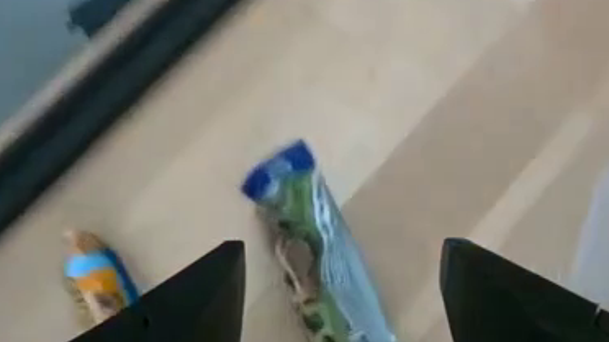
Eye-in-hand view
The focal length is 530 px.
Give the depth of pixel (469, 337) relative to the camera. Roughly is fine. Say it as you would aloud.
=> Nine centimetres
At what distance from the camera does pixel (482, 54) appear? Roughly is fine. Say it as you would aloud.
=> Twenty-six centimetres
What depth would a depth sensor at the camera report for the blue-green granola bar at (326, 300)? Roughly is fine. Say it as you would aloud.
=> Twenty centimetres
Tell me which of the smaller orange-blue bar at (92, 277) and pixel (583, 195) is more distant from the lens.
=> Pixel (583, 195)
Depth estimate for pixel (74, 92), please. Roughly is fine. Say it as you would aloud.
=> Twenty-three centimetres
What's the camera's distance to pixel (485, 79)? Roughly is fine. Say it as you would aloud.
=> Twenty-five centimetres
depth of pixel (354, 264)
Roughly is fine. Say it as you would aloud.
=> Twenty-two centimetres
Tell me the distance between the smaller orange-blue bar at (92, 277) and the blue-green granola bar at (326, 300). Roughly is fine. Say it as you would aloud.
=> Nine centimetres
